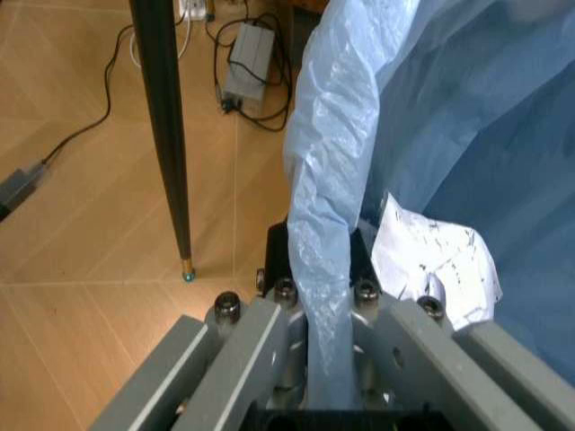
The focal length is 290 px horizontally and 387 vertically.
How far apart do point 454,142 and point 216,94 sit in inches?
36.72

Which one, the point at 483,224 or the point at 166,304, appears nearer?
the point at 483,224

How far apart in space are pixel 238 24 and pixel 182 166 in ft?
2.63

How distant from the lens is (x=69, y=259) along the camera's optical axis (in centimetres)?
78.5

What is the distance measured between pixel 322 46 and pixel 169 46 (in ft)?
1.04

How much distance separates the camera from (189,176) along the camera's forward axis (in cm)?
90.1

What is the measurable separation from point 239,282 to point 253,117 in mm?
432

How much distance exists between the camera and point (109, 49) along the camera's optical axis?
40.42 inches

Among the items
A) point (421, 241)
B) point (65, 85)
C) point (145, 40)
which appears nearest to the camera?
point (421, 241)

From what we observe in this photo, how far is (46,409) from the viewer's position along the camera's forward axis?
671 mm

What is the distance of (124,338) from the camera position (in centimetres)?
73.5

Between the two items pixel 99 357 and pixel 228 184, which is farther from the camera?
pixel 228 184

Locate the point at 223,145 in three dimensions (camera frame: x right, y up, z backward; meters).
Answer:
(-0.209, 0.176, -0.948)

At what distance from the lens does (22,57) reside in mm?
980

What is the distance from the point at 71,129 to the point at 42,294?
1.295 feet

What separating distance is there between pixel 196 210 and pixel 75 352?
39.7 cm

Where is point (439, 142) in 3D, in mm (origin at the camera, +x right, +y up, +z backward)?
(102, 38, -196)

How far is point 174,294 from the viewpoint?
0.78 m

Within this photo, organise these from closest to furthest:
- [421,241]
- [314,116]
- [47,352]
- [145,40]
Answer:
[314,116]
[421,241]
[145,40]
[47,352]

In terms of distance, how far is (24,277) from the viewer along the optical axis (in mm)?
760

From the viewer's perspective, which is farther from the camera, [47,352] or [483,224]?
[47,352]

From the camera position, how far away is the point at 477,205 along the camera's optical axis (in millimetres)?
207

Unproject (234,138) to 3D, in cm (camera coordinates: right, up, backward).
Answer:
(-17.3, 19.4, -96.1)
